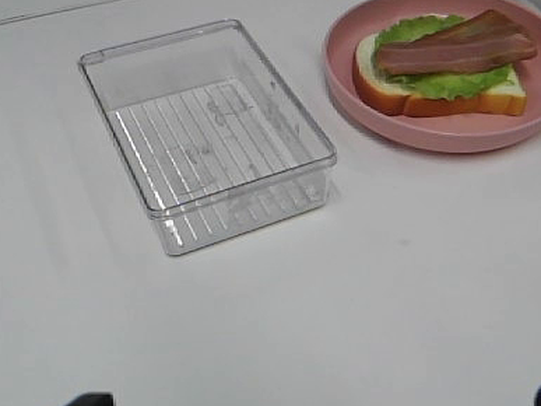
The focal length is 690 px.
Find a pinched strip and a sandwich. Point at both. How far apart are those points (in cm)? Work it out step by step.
Pinched strip: pixel (488, 41), depth ≈ 57.1 cm
Sandwich: pixel (432, 63), depth ≈ 55.7 cm
Offset in the image plane ≈ 5.3 cm
Depth offset = 57.1 - 55.7 = 1.4 cm
Distance = sqrt(offset in the image plane^2 + depth offset^2) = sqrt(5.3^2 + 1.4^2) = 5.5 cm
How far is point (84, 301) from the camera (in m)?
0.443
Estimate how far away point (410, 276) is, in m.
0.462
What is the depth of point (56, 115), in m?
0.563
